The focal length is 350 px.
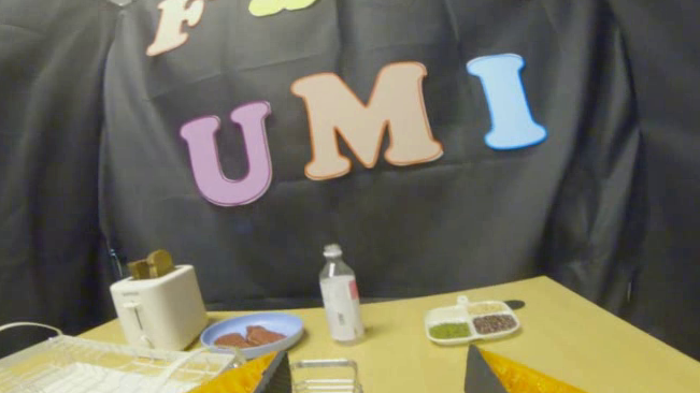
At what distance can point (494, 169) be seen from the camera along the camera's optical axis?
0.80 m

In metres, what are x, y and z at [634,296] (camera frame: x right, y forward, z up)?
(0.782, 0.699, -0.308)

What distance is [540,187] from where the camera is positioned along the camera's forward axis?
75.4 cm

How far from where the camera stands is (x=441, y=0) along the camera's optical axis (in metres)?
0.87

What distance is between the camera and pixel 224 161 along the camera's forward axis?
0.93 meters

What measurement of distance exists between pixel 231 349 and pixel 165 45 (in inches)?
41.96

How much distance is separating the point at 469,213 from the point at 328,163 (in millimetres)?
374

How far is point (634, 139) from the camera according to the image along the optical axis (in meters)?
0.71

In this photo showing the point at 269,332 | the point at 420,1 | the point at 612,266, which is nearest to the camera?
the point at 269,332

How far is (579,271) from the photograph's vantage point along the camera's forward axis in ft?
2.35

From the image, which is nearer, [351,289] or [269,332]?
[351,289]

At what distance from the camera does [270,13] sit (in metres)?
0.93

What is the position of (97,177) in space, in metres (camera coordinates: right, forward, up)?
(-0.847, 0.955, 0.088)

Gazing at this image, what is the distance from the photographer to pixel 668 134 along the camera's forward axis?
0.61 m

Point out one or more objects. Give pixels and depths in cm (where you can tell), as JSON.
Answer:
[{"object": "white wire dish rack", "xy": [88, 378]}, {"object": "divided white tray", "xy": [471, 320], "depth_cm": 50.8}, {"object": "small bottle", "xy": [339, 293], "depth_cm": 53.5}, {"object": "blue plate", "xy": [252, 335], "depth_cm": 58.8}, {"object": "white toaster", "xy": [158, 306], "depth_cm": 53.8}]

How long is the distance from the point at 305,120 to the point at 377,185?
0.27 m

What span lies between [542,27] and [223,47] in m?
0.94
